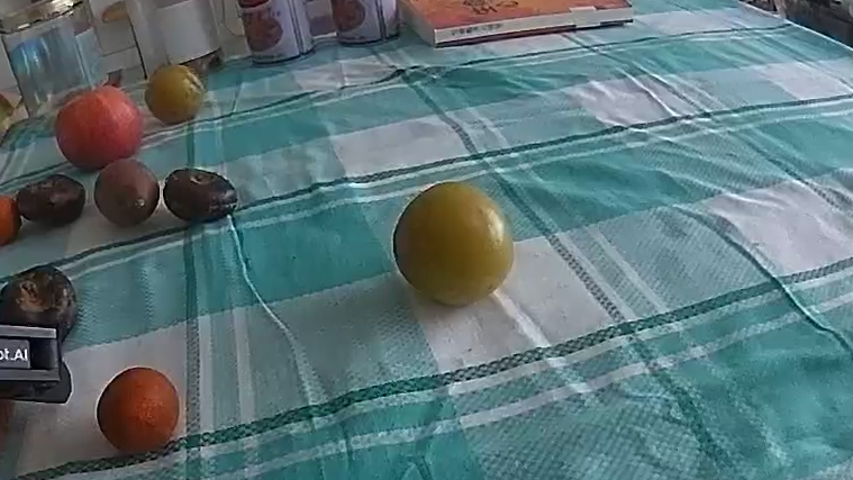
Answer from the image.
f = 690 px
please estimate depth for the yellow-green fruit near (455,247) 27.0 cm
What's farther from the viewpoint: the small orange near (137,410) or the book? the book
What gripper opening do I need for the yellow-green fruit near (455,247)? 4.9 cm
